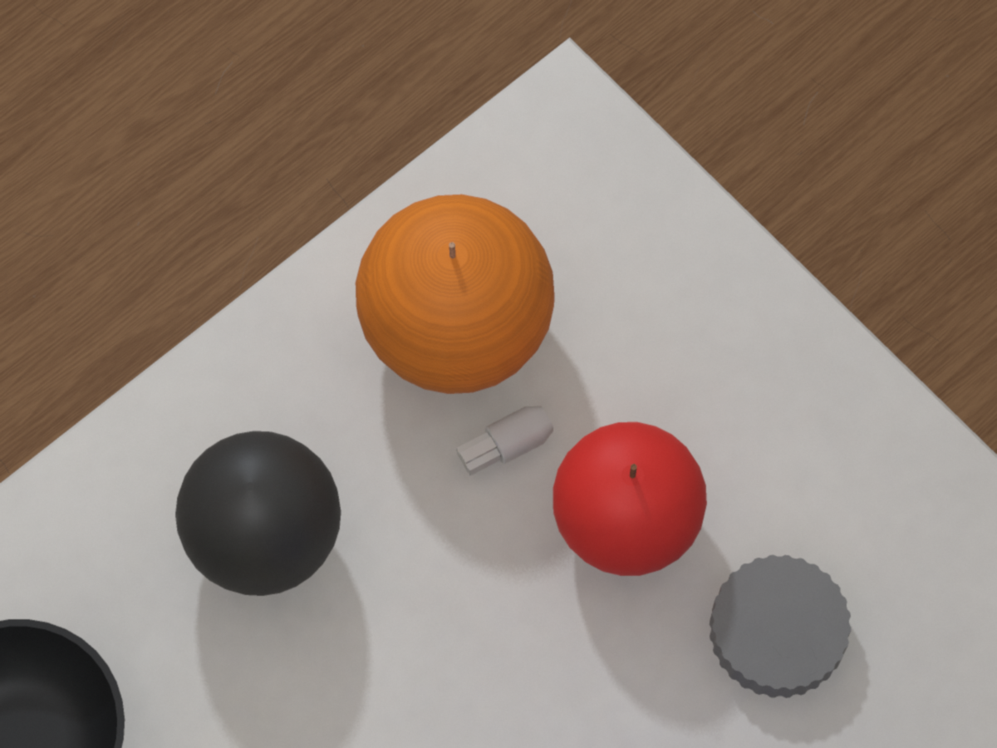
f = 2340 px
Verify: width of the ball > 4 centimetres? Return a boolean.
True

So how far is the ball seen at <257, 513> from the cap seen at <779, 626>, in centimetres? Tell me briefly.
~21.6 centimetres

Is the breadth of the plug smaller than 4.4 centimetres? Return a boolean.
True

